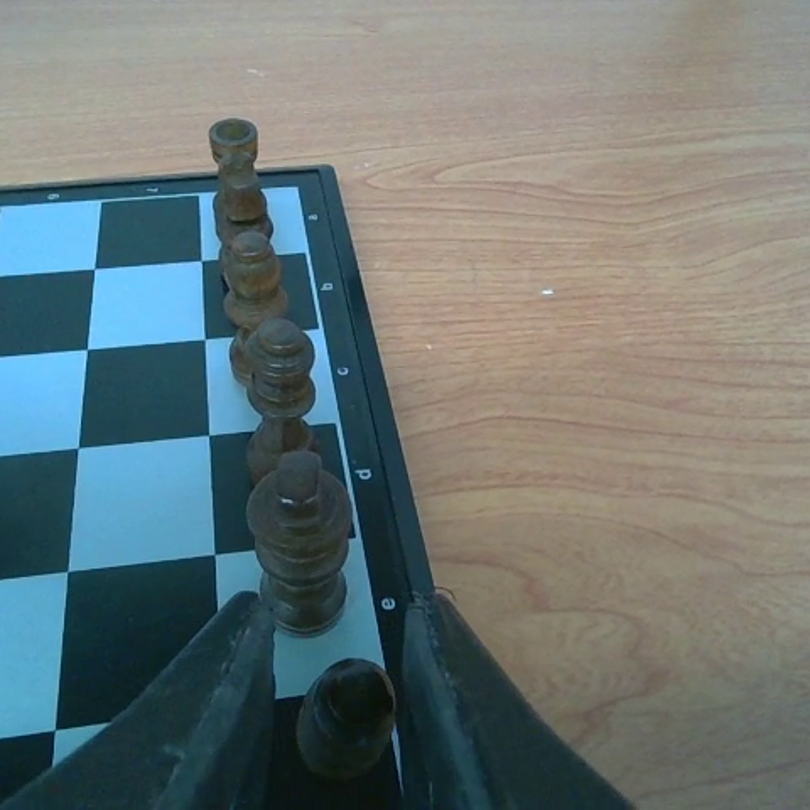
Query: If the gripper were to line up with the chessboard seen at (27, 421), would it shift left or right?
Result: For the chessboard seen at (27, 421), it's left.
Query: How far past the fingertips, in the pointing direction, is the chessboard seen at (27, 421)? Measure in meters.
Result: 0.074 m.
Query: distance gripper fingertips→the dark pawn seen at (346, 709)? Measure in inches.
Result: Roughly 0.4 in.
